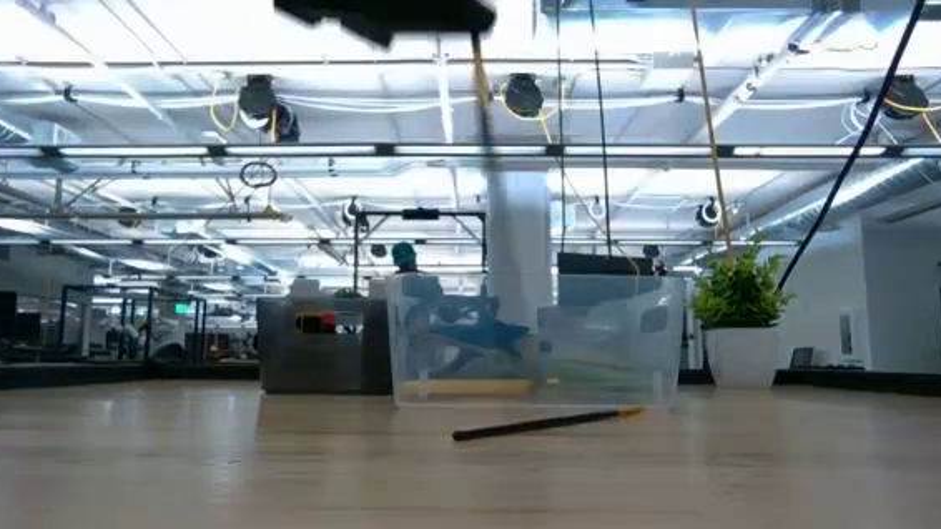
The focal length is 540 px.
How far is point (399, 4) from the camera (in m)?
0.23
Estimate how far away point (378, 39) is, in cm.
31.6
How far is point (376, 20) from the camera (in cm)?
23.9
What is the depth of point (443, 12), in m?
0.23
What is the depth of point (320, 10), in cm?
23.1
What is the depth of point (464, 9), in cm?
23.3
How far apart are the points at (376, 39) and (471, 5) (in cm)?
10.1
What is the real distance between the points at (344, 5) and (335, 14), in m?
0.006
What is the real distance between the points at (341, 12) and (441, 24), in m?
0.04
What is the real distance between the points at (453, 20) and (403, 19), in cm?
2.2
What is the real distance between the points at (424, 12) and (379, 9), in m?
0.02
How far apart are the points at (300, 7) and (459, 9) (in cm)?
6.7
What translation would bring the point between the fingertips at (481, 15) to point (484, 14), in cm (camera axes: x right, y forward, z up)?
0.1, 0.0, 0.0
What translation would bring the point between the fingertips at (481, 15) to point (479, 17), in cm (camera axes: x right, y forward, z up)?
-0.1, -0.3, -0.2
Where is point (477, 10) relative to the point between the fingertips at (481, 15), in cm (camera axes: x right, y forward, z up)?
-0.2, -0.4, 0.0
